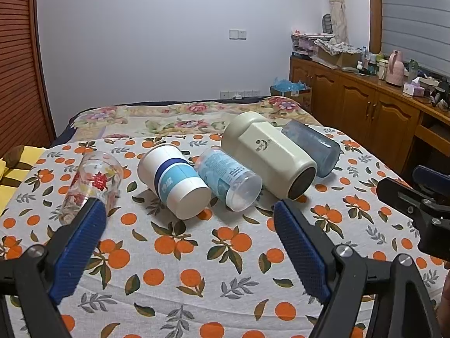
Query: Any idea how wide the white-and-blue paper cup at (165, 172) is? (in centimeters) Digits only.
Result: 5.4
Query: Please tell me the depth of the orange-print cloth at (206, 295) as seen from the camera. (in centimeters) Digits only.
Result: 18.8
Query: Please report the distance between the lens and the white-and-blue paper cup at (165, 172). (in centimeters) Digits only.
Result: 28.2
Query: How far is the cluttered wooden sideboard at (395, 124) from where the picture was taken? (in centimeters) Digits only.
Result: 105.8
